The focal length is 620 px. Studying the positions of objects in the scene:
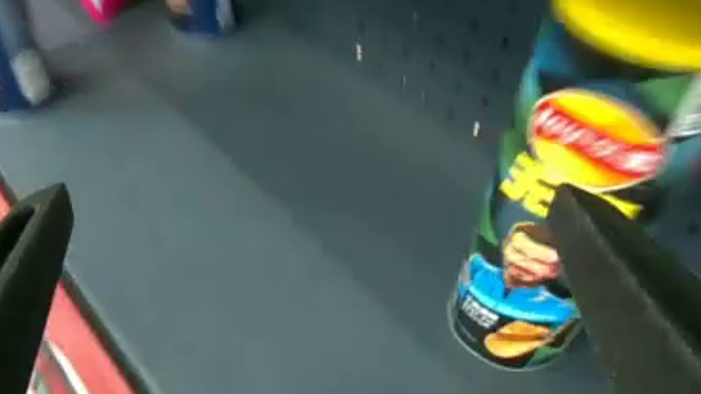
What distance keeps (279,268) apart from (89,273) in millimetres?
116

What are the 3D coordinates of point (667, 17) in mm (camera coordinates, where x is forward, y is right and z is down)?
(201, 93, -53)

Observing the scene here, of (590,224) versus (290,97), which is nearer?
(590,224)

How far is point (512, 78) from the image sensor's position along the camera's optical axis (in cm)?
41.8

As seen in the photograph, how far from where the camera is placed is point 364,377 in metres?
0.331

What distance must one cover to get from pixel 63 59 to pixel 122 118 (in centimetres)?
10.1

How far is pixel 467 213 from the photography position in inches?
16.67

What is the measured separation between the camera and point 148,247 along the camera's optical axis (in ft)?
1.239

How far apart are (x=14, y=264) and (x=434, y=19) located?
0.389 m

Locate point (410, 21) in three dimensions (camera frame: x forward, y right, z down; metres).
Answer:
(0.461, 0.041, -0.125)

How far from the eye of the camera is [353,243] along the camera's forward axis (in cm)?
39.5

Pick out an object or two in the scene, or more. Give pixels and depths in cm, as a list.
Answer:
- standing can (603, 152): 22.7 cm

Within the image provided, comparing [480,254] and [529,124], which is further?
[480,254]

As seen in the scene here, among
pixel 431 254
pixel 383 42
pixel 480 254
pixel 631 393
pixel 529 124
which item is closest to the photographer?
pixel 631 393

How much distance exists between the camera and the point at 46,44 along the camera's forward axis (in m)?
0.527

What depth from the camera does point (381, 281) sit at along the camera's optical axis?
37.7 centimetres

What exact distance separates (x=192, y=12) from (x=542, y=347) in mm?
373

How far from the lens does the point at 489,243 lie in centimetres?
29.3
